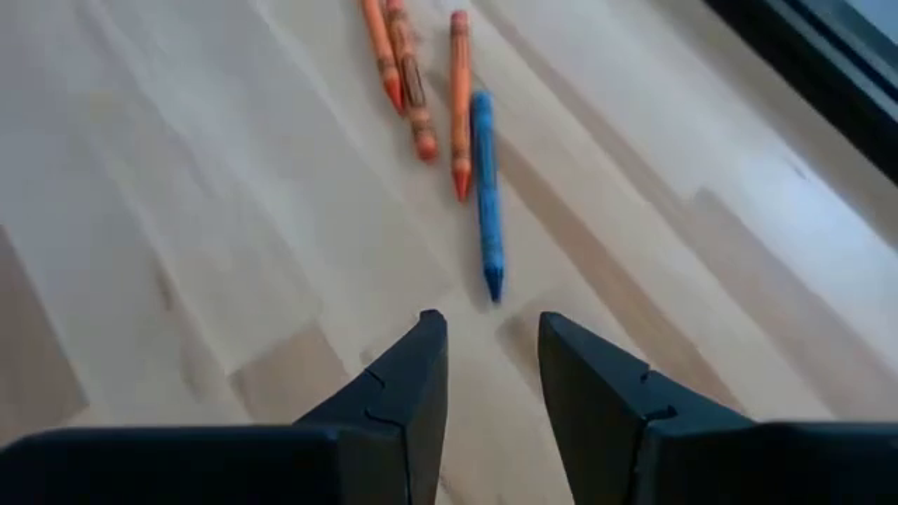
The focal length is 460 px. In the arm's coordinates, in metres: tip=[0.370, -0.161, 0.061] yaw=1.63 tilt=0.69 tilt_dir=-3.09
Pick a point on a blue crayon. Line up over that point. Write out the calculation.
Blue crayon: pixel (486, 190)
Where the gripper would land: (484, 358)
Gap right in the picture ≈ 0.001 m
Gap up in the picture ≈ 0.066 m
Picture right, in the arm's axes = (cos(yaw), sin(yaw)) = (cos(1.63), sin(1.63)) = (-0.059, 0.998)
Picture up, in the arm's axes = (-sin(yaw), cos(yaw)) = (-0.998, -0.059)
Move = gap right × picture right + gap up × picture up = 0.001 × (-0.059, 0.998) + 0.066 × (-0.998, -0.059) = (-0.066, -0.003) m
Goal = tip + move = (0.370, -0.161) + (-0.066, -0.003) = (0.304, -0.164) m
Distance to move = √((-0.066)² + (-0.003)²) = 0.066 m
Already lined up (within 0.02 m)? 0.066 ≥ 0.02, so no
